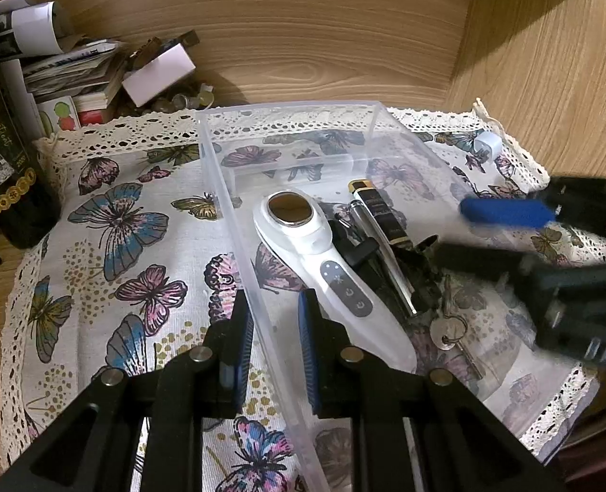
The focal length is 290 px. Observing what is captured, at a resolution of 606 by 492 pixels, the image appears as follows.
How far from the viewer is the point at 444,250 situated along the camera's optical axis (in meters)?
0.13

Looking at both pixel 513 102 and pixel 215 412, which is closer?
pixel 215 412

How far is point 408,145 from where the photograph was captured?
0.22 metres

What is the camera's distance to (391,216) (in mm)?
236

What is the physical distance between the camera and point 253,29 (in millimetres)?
280

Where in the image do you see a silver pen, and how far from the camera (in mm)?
(381, 251), 205 mm

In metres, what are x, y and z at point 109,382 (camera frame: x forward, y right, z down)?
(0.060, -0.051, 0.038)

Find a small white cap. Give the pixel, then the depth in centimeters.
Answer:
(488, 142), 33.2 centimeters

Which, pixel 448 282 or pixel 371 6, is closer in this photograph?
pixel 448 282

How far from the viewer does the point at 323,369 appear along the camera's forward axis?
0.08m

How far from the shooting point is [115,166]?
0.743ft

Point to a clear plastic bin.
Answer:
[229,202]

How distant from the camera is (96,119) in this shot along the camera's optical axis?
20.1 centimetres

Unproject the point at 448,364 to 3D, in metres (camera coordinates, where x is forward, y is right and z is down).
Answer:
(0.170, 0.099, 0.081)

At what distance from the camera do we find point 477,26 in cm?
31.1

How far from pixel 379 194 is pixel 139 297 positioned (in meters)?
0.21

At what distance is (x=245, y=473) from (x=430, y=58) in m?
0.55

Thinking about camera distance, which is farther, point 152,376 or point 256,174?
point 256,174

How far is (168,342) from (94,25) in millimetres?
344

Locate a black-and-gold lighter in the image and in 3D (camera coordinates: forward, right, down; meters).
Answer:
(381, 214), at (0.234, 0.065, -0.025)

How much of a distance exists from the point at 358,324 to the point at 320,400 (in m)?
0.10
